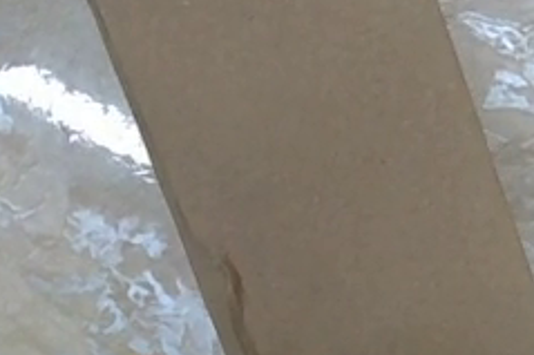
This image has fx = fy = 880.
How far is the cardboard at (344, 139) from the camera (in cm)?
15.3
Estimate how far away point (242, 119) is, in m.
0.150
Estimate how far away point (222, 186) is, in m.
0.151
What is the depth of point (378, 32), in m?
0.150
